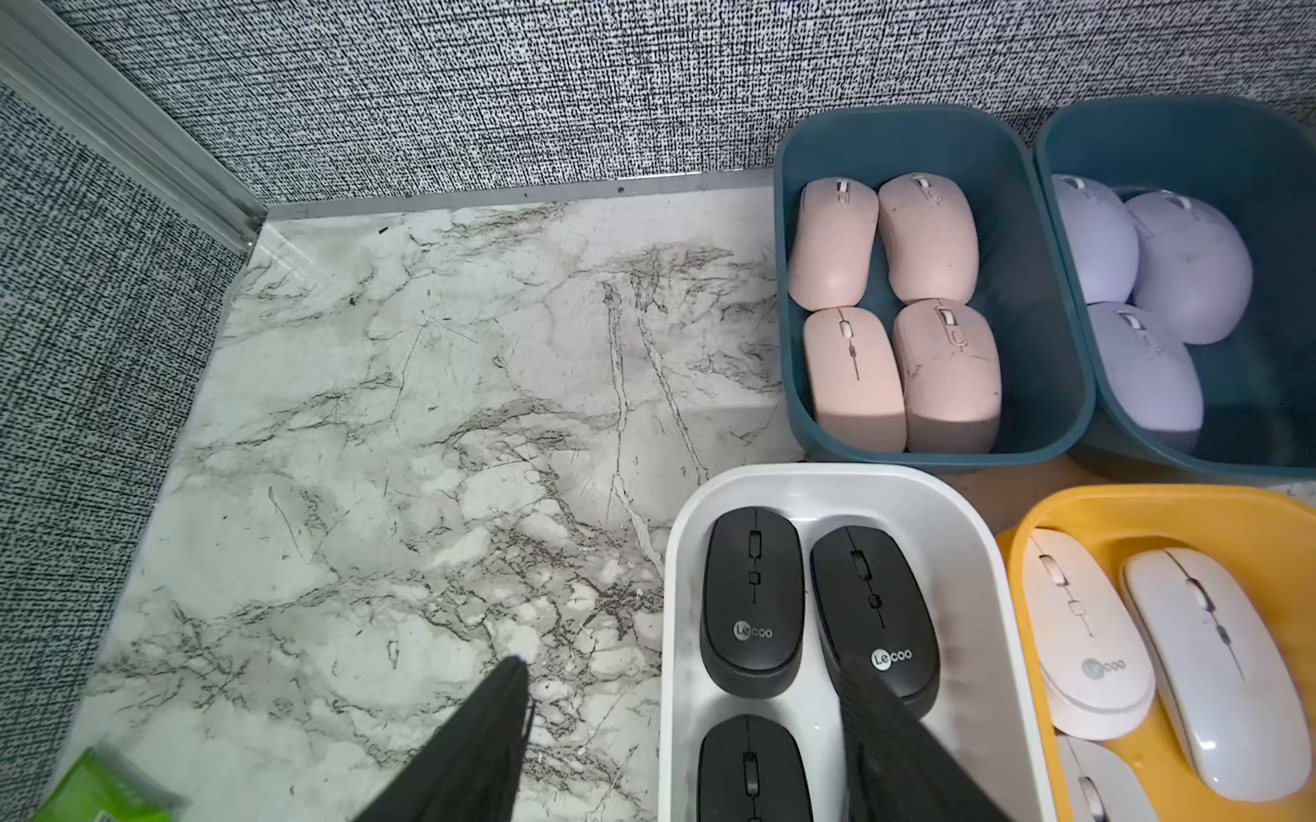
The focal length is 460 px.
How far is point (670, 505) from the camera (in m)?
0.300
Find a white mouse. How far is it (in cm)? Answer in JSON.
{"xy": [1094, 657], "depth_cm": 22.9}
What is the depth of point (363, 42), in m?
0.341
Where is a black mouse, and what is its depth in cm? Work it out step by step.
Location: (751, 623)
Edges: (702, 599), (803, 605)
Size in pixels = √((803 − 702)² + (605 − 599)²) = 101 px
Physical size ≈ 5.4 cm
Distance = focal length × physical size ÷ size in pixels = 460 × 5.4 ÷ 101 = 24.6 cm
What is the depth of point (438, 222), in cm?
39.8
